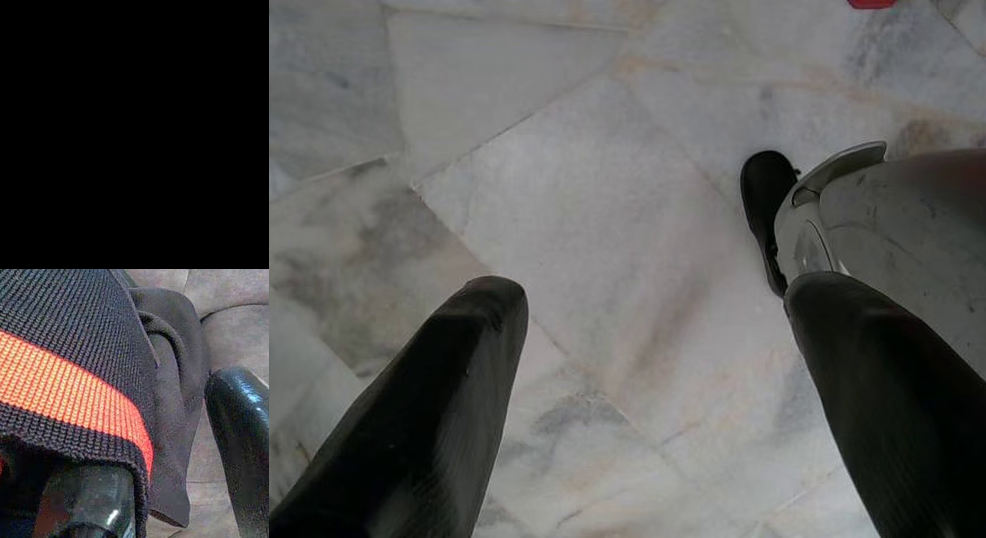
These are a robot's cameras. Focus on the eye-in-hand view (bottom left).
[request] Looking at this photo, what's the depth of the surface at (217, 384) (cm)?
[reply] 9.3 centimetres.
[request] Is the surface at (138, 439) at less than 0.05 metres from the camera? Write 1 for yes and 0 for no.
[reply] 0
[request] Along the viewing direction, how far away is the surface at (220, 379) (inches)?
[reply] 3.6 inches.
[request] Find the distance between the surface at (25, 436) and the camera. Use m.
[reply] 0.060 metres.
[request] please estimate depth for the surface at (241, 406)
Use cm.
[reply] 7.9 centimetres.
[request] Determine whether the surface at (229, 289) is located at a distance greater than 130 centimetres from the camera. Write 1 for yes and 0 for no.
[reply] 0
